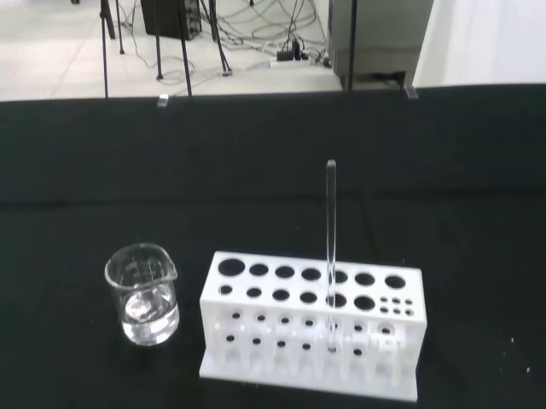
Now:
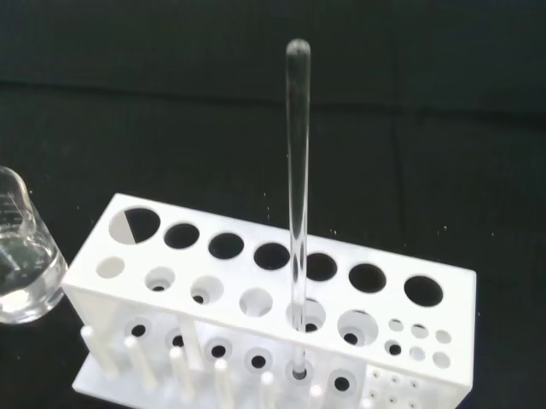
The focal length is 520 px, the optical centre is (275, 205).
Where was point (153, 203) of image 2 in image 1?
[238, 254]
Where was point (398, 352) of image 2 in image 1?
[387, 312]
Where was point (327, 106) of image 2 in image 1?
[316, 196]
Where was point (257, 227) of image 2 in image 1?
[300, 260]
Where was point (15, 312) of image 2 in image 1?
[157, 332]
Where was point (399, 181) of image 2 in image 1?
[371, 236]
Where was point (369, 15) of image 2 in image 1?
[332, 135]
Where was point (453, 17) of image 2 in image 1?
[387, 131]
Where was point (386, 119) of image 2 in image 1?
[355, 200]
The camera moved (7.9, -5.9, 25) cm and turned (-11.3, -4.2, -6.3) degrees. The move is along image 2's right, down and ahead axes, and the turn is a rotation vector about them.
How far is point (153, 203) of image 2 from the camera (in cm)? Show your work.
Match in image 1: (238, 254)
Lens distortion: small
Corrected for the turn = (238, 254) rotated by (11.3, 4.2, 6.3) degrees = (277, 149)
Disparity in x = 277 - 153 = 124 px
Pixels from centre = 277 - 275 = 2 px
Depth = (focal length * move right - pixels from centre * move ahead) / disparity = (520 * 7.9 - 2 * 25) / 124 = (4108 - 50) / 124 = 4058 / 124 = 32.7 cm
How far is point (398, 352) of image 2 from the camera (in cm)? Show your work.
Match in image 1: (387, 312)
Lens distortion: small
Corrected for the turn = (387, 312) rotated by (11.3, 4.2, 6.3) degrees = (418, 223)
Disparity in y = 223 - 352 = -129 px
Pixels from centre = 223 - 205 = 18 px
Depth = (focal length * move down - pixels from centre * move ahead) / disparity = (520 * (-5.9) - 18 * 25) / (-129) = (-3068 - 450) / (-129) = -3518 / (-129) = 27.3 cm
